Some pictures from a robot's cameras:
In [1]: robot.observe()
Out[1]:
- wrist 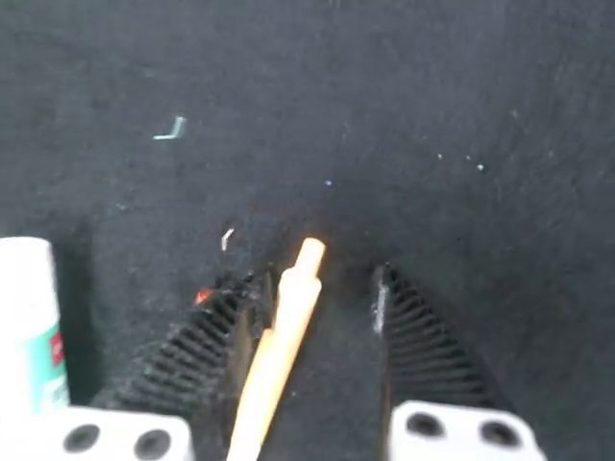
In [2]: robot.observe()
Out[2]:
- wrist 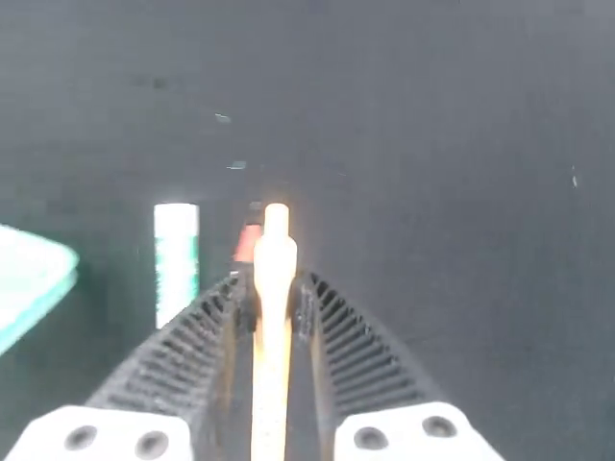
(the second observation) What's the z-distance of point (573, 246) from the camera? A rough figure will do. 0.32 meters
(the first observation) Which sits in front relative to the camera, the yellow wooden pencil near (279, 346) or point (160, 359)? point (160, 359)
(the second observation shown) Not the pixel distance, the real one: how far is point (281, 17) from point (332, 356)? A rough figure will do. 0.29 meters
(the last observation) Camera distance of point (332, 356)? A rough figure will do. 0.10 meters
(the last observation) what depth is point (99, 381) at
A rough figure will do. 0.29 meters
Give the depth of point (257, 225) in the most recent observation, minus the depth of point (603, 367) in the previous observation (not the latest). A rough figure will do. 0.18 meters
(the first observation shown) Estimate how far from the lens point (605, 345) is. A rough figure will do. 0.13 meters
